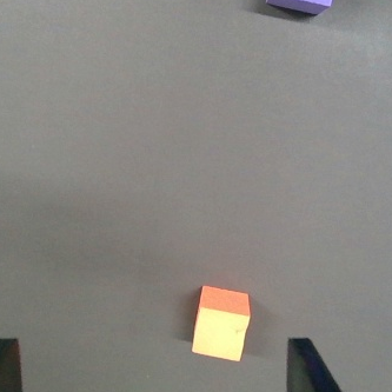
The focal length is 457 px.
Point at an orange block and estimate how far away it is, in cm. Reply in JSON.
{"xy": [220, 321], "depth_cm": 54.0}
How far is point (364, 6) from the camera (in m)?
0.505
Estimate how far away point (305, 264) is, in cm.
57.8
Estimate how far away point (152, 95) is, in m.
0.550
